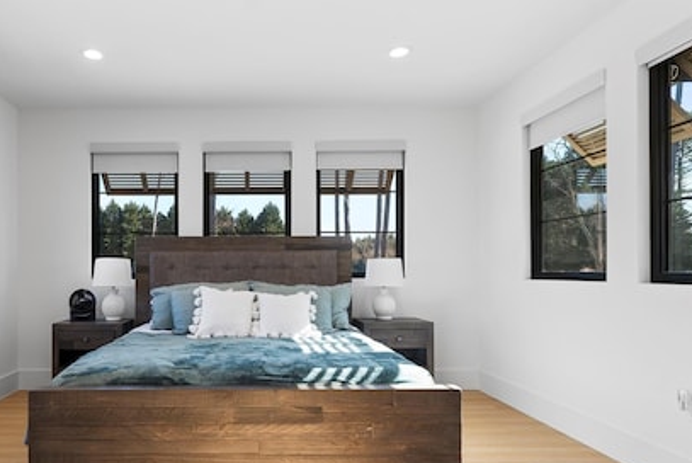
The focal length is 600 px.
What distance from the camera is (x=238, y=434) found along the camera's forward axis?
2377 millimetres

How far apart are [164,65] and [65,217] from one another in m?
1.77

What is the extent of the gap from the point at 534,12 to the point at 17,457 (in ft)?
12.0

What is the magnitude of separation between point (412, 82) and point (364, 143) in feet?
2.51

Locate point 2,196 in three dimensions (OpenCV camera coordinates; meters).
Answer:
(-2.73, -0.28, 4.47)

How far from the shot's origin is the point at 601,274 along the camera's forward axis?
12.1ft

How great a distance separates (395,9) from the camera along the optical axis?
324cm

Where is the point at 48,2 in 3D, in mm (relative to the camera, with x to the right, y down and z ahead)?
(-1504, -1157, 2916)

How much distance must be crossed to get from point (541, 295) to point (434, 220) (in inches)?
50.1

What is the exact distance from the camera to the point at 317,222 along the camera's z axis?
199 inches

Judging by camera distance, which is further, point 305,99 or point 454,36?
point 305,99

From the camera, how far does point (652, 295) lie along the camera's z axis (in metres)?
3.14

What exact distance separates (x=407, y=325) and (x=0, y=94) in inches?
142

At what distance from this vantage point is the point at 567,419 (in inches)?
148

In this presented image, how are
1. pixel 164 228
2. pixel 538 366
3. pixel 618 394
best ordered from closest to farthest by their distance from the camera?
pixel 618 394 → pixel 538 366 → pixel 164 228

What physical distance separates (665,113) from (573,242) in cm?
106

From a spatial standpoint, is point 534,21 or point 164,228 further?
point 164,228

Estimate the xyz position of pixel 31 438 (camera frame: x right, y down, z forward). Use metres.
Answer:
(-1.27, 0.84, 2.25)

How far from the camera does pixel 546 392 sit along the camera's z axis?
13.3ft

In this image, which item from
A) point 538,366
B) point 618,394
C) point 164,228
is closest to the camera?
point 618,394

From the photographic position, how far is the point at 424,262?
17.0 ft

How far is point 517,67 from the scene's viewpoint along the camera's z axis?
4.33 metres

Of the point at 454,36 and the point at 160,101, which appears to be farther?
the point at 160,101
